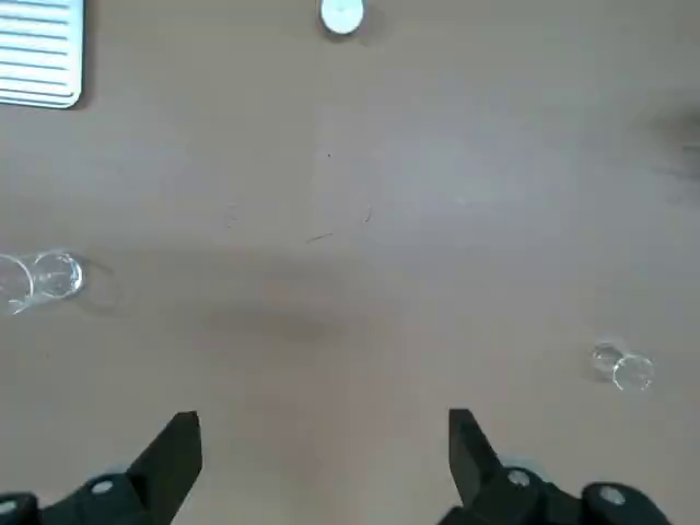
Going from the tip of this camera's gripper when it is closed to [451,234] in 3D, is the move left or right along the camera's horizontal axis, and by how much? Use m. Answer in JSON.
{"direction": "right", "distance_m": 0.145}

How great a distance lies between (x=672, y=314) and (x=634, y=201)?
165 millimetres

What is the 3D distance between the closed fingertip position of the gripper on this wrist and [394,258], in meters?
0.44

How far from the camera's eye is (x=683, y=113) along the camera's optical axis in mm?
546

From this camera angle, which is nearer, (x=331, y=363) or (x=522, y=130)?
(x=522, y=130)

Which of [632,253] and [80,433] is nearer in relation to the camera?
[632,253]

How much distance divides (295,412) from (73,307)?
364 mm

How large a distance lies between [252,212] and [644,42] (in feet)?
1.83

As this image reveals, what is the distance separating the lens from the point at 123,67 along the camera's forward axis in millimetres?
576

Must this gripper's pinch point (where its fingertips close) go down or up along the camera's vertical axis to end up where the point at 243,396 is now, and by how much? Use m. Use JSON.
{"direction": "down", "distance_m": 0.141}

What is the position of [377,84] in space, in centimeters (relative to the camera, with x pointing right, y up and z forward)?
(3.5, 23.9, 56.2)

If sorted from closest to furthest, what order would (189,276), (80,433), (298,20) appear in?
(298,20)
(189,276)
(80,433)

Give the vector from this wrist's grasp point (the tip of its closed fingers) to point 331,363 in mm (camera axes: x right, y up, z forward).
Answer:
(-20, -89, 457)

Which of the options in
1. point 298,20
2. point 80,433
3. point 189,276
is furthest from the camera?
point 80,433

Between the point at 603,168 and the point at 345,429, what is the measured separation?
1.673ft

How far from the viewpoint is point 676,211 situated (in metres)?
0.56

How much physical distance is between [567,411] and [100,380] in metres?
0.69

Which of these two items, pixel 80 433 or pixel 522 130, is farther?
pixel 80 433

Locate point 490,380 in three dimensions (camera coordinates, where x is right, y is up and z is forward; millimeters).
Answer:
(198, -165, 603)

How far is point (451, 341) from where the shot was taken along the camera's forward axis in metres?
0.60

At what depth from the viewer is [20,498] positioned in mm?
94

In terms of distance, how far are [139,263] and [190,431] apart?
0.54m

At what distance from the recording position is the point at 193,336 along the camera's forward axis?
618mm

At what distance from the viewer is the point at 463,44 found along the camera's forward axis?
550 mm

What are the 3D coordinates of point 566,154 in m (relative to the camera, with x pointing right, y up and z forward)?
(0.285, 0.146, 0.560)

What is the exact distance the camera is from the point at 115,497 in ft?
0.30

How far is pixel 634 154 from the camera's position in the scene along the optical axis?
1.821 ft
